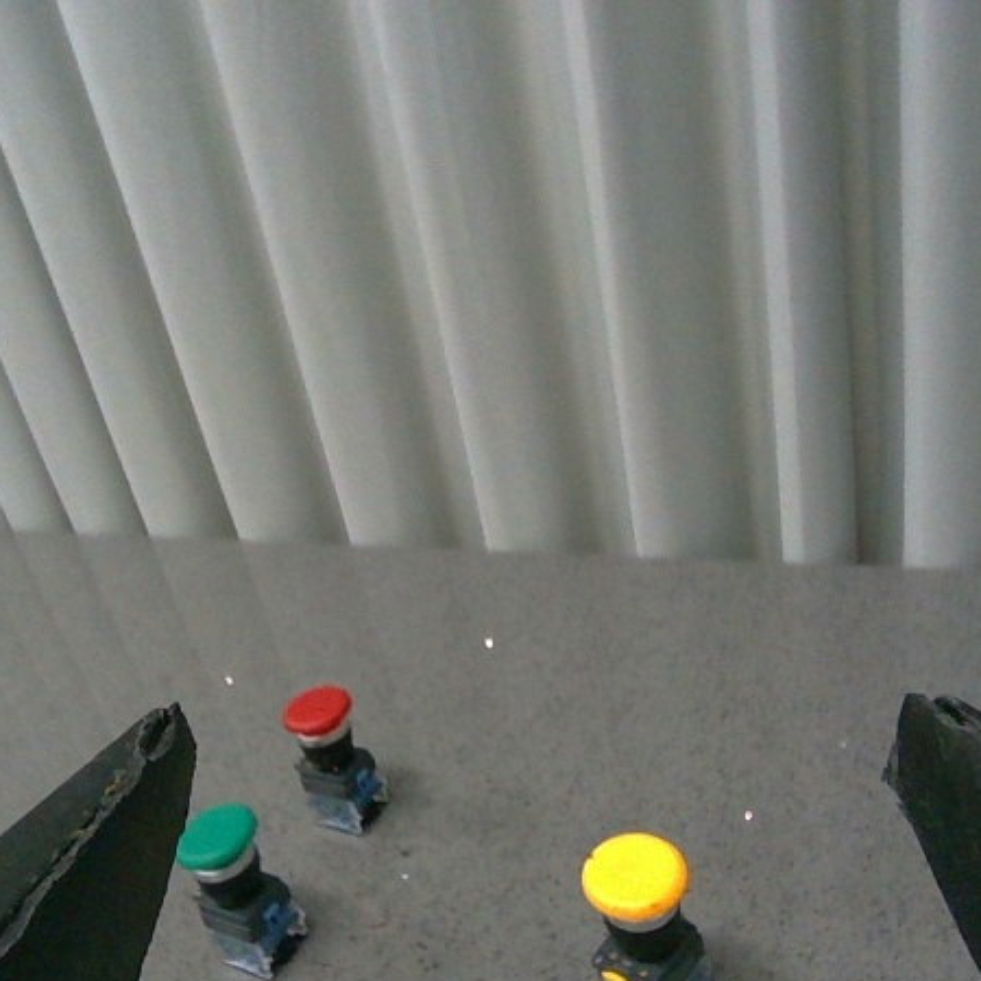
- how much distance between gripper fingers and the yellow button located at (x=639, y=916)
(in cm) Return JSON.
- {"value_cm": 24.3}
